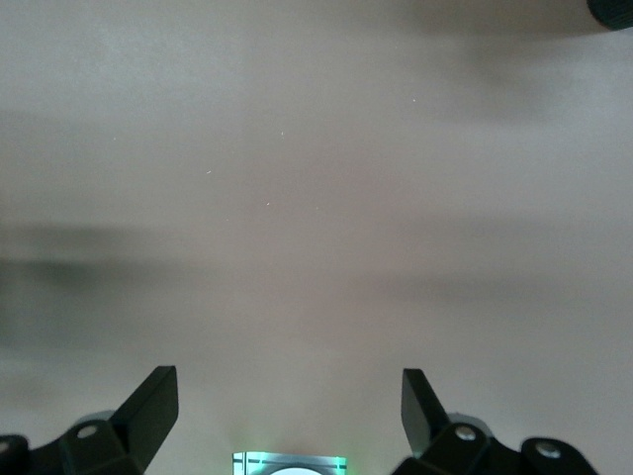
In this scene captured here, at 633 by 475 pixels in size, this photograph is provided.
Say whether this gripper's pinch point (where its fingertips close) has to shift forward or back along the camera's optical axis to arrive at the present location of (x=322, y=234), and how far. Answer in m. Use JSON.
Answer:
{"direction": "forward", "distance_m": 0.374}

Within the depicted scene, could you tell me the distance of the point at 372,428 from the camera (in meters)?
0.63

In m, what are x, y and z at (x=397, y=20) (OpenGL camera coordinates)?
(0.094, 0.264, -0.459)

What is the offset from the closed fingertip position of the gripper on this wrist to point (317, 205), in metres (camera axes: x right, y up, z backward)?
(0.009, 0.106, -0.362)

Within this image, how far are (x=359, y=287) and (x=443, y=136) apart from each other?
0.781 ft

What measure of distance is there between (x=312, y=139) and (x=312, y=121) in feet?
0.07

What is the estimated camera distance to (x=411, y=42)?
465 millimetres

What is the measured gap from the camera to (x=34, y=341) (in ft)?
1.96

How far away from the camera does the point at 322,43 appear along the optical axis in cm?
46.7

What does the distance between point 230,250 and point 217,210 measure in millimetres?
61

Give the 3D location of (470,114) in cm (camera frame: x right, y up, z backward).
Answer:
(19.4, 16.0, -48.8)

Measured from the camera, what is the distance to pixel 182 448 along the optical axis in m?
0.66

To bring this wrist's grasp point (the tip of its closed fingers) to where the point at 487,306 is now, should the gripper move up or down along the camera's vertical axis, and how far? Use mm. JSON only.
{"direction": "down", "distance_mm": 40}

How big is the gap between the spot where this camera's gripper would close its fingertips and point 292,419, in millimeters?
526

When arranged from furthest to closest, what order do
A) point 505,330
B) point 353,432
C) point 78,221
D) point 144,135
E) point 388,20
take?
point 353,432, point 505,330, point 78,221, point 144,135, point 388,20

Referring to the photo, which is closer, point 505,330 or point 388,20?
point 388,20

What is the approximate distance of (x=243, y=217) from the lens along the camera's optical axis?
0.53 meters

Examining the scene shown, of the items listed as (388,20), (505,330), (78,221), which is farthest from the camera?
(505,330)

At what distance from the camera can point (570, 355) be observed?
0.59 m

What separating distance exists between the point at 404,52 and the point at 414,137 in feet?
0.34

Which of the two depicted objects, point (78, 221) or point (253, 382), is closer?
point (78, 221)

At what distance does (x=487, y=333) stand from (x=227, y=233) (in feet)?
1.36

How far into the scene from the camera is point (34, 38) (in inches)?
18.52

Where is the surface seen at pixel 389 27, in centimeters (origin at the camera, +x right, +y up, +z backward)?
(8.5, 25.7, -46.1)

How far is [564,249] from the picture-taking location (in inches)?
21.19

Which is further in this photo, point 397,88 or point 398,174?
point 398,174

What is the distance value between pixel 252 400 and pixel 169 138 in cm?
42.3
